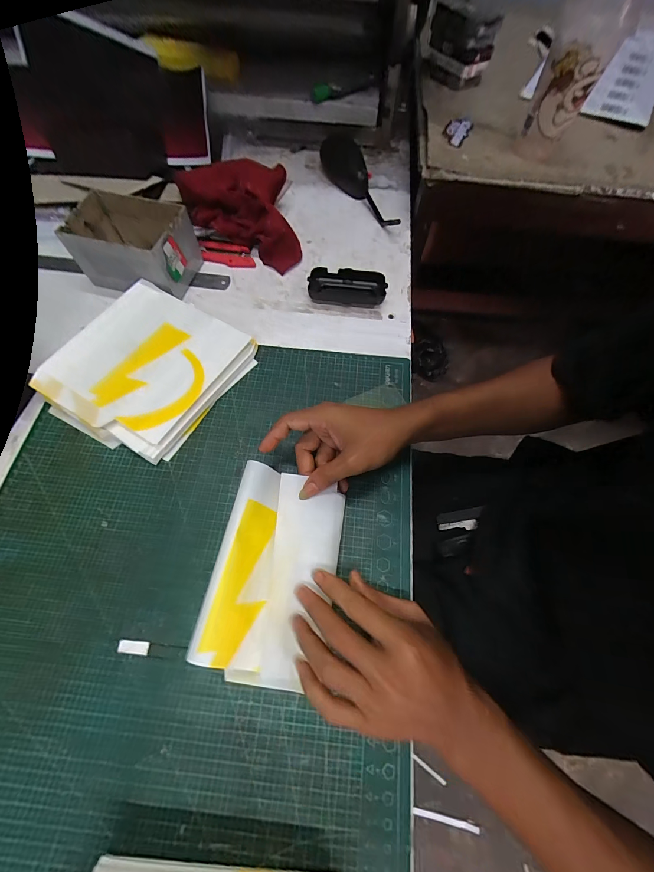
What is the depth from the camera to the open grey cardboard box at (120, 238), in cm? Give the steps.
Edges: (55, 232), (201, 256)
Actual size across the line of sight ≈ 21.3 cm
Size in the image = √((201 - 55)² + (256 - 232)²) = 148 px
Focal length ≈ 330 px
Depth = focal length × actual size / size in the image = 330 × 21.3 / 148 = 47.5 cm
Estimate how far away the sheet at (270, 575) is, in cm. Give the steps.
Edges: (302, 475), (241, 684)
Actual size across the line of sight ≈ 20.1 cm
Size in the image = √((302 - 241)² + (684 - 475)²) = 218 px
Depth = focal length × actual size / size in the image = 330 × 20.1 / 218 = 30.4 cm
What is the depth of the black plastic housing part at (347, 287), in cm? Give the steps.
Edges: (307, 282), (386, 290)
Actual size across the line of sight ≈ 11.7 cm
Size in the image = √((386 - 307)² + (290 - 282)²) = 79 px
Depth = focal length × actual size / size in the image = 330 × 11.7 / 79 = 48.9 cm
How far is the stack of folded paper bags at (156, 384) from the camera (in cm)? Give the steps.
Edges: (199, 309), (88, 434)
Actual size across the line of sight ≈ 21.1 cm
Size in the image = √((199 - 88)² + (434 - 309)²) = 167 px
Depth = focal length × actual size / size in the image = 330 × 21.1 / 167 = 41.7 cm
